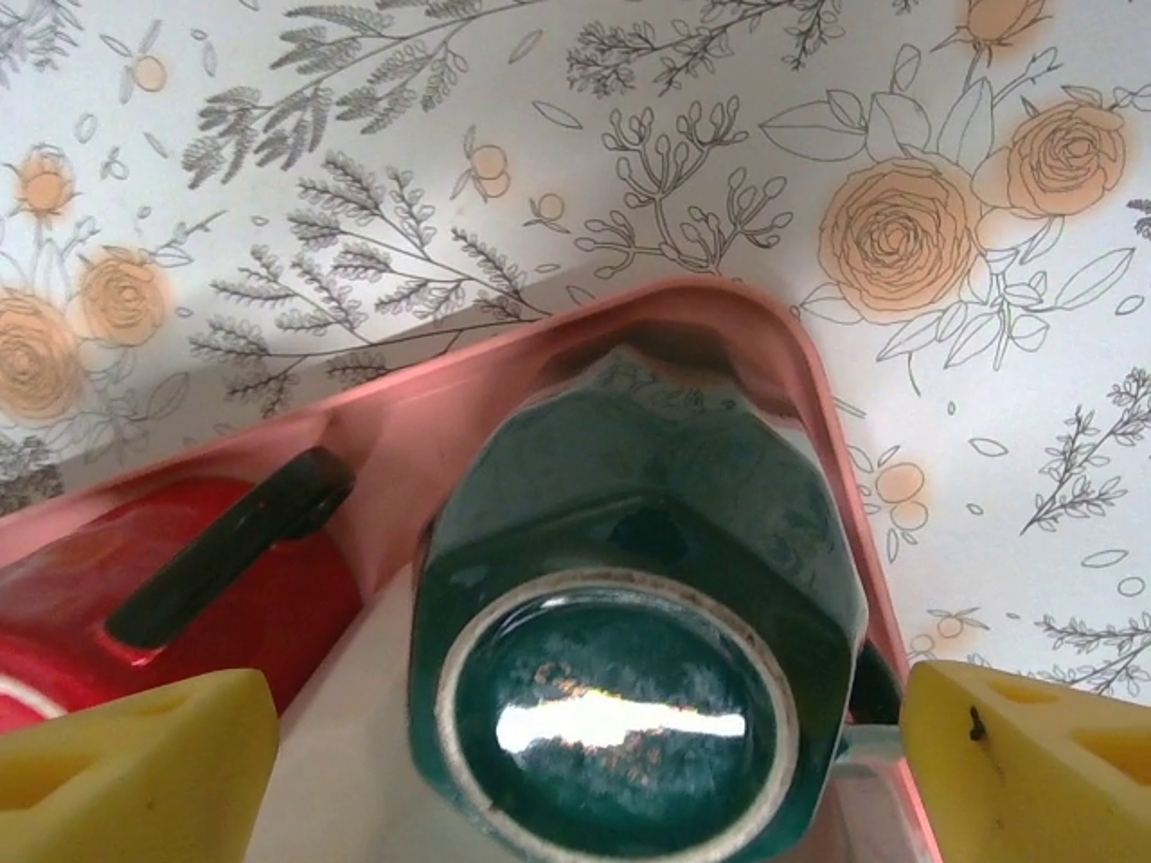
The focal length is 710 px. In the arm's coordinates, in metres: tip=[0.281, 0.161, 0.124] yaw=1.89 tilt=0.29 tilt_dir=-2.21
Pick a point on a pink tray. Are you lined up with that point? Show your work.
Pink tray: at (409, 430)
Spot straight below the gripper: (589, 698)
Gap right in the image ~ -0.069 m
Gap up in the image ~ 0.013 m
Image right, in the arm's axes = (cos(yaw), sin(yaw)) = (cos(1.89), sin(1.89)) = (-0.314, 0.949)
Image up, in the arm's axes = (-sin(yaw), cos(yaw)) = (-0.949, -0.314)
Move = gap right * image right + gap up * image up = -0.069 * (-0.314, 0.949) + 0.013 * (-0.949, -0.314) = (0.009, -0.070) m
Goal = tip + move = (0.281, 0.161) + (0.009, -0.070) = (0.290, 0.091) m
Length of the move = sqrt(0.009**2 + (-0.070)**2) = 0.071 m
Lined up (within 0.02 m)? 0.071 >= 0.02, so no
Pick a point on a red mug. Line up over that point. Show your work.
Red mug: at (202, 576)
Spot straight below the gripper: (589, 698)
Gap right in the image ~ -0.093 m
Gap up in the image ~ -0.006 m (measured in the arm's xy plane; from this camera angle, the point appears above the landing spot)
Image right, in the arm's axes = (cos(yaw), sin(yaw)) = (cos(1.89), sin(1.89)) = (-0.314, 0.949)
Image up, in the arm's axes = (-sin(yaw), cos(yaw)) = (-0.949, -0.314)
Move = gap right * image right + gap up * image up = -0.093 * (-0.314, 0.949) + (-0.006) * (-0.949, -0.314) = (0.035, -0.086) m
Goal = tip + move = (0.281, 0.161) + (0.035, -0.086) = (0.316, 0.075) m
Length of the move = sqrt(0.035**2 + (-0.086)**2) = 0.093 m
Lined up to begin with (within 0.02 m)? 0.093 >= 0.02, so no
